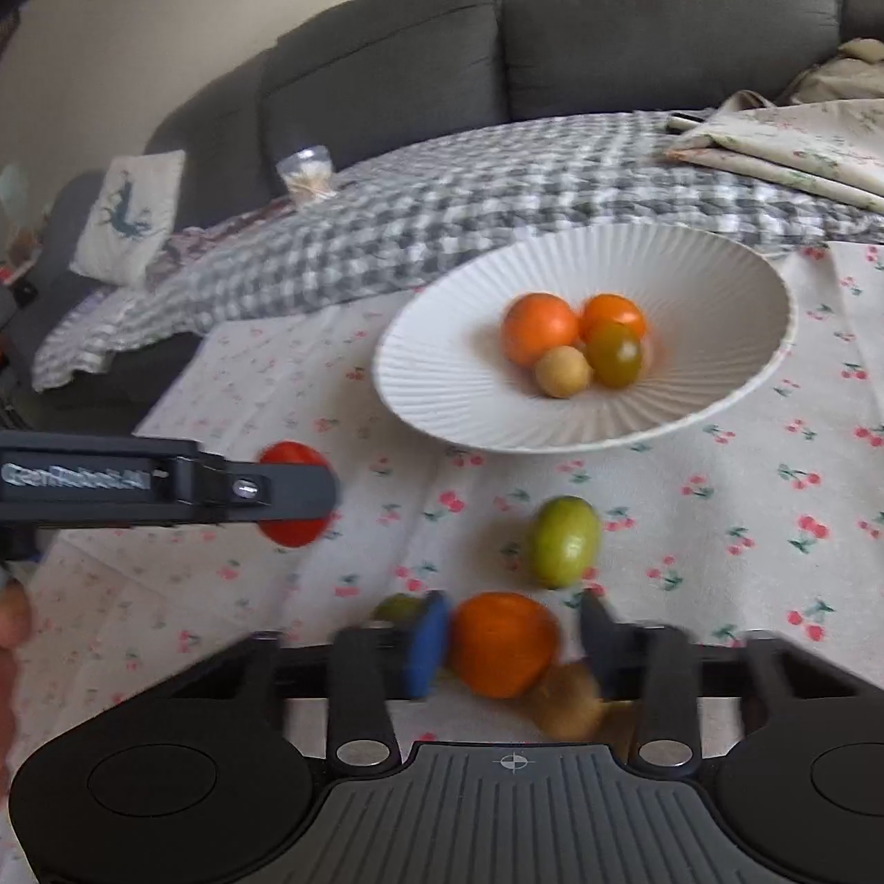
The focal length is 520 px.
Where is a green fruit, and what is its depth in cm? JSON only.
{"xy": [565, 541], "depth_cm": 18.0}
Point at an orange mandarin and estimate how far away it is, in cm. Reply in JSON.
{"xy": [505, 644], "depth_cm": 12.9}
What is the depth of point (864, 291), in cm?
25.1
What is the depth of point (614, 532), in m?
0.200
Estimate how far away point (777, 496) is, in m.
0.187
